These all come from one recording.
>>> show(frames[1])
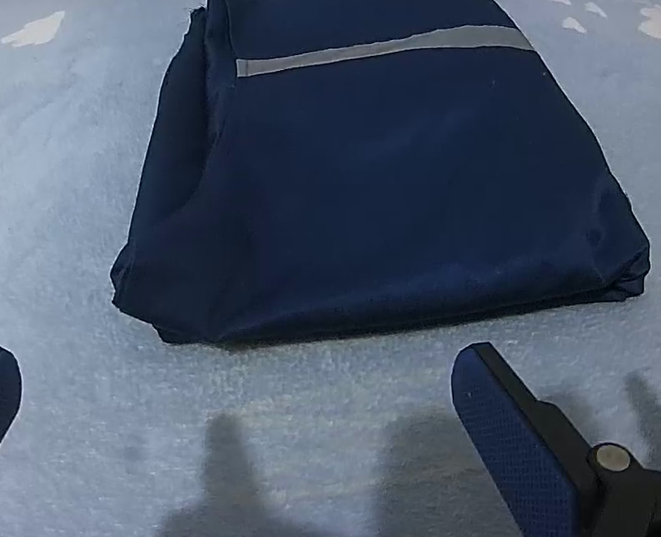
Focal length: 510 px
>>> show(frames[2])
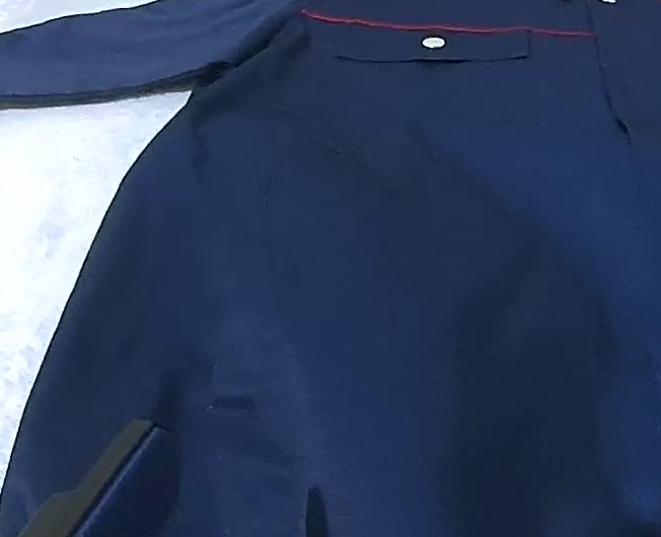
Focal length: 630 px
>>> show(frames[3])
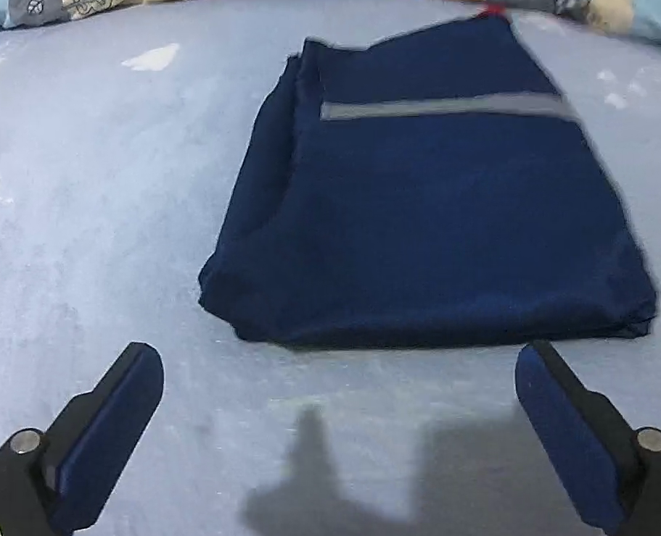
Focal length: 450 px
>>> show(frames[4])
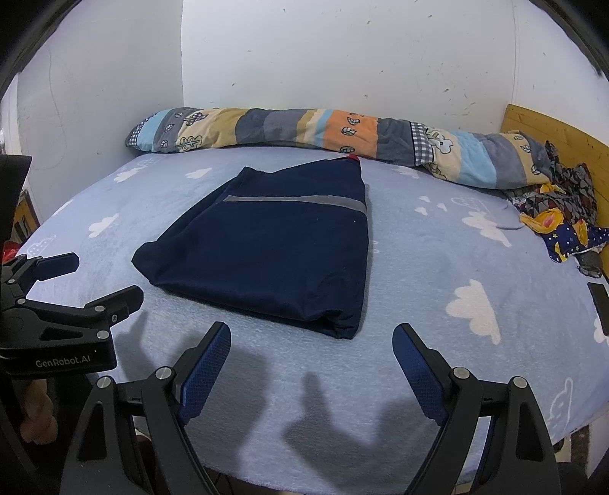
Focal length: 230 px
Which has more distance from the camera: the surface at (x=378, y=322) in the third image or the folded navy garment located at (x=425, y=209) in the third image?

the folded navy garment located at (x=425, y=209) in the third image

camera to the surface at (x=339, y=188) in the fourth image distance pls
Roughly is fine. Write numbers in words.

thirty-four centimetres

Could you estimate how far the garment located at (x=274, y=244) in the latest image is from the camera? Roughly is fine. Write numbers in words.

twenty-six centimetres

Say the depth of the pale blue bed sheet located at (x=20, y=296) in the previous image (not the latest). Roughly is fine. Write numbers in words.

twenty-four centimetres

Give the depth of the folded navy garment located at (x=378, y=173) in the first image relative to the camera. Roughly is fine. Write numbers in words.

twenty-four centimetres

